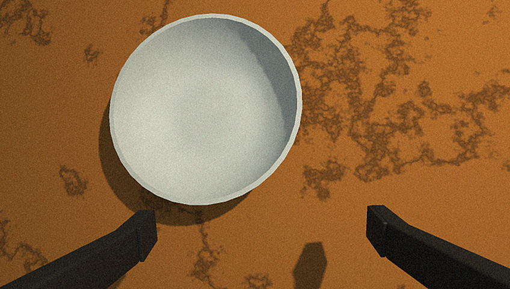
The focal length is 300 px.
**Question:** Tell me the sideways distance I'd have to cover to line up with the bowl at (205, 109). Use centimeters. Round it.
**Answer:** 4cm to the left

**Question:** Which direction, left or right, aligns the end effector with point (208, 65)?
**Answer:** left

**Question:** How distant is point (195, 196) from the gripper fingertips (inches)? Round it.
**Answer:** 2in

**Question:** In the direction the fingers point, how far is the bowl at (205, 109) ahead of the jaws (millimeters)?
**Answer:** 78mm

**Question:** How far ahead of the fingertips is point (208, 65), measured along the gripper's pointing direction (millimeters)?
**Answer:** 87mm

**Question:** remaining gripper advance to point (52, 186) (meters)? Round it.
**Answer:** 0.08m

